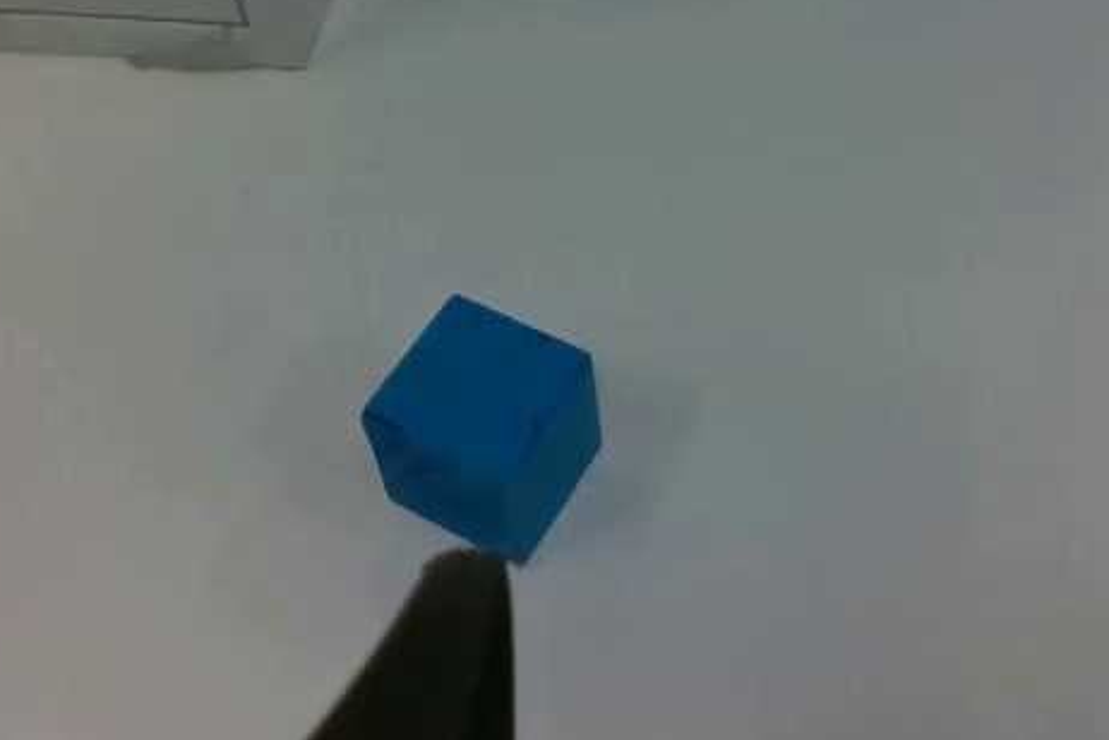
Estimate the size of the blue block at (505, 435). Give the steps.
True size ≈ 6.6 cm
Edge pixels: (391, 374), (580, 475)
Size in the image = √((580 - 391)² + (475 - 374)²) = 214 px
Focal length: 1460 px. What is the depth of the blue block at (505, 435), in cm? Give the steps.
Depth = focal length · true size / size in the image = 1460 · 6.6 / 214 = 45.0 cm
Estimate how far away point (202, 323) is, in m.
0.501
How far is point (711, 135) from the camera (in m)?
0.541
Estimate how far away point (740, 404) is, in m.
0.462
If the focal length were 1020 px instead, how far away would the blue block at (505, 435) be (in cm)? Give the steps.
Depth = focal length · true size / size in the image = 1020 · 6.6 / 214 = 31.5 cm
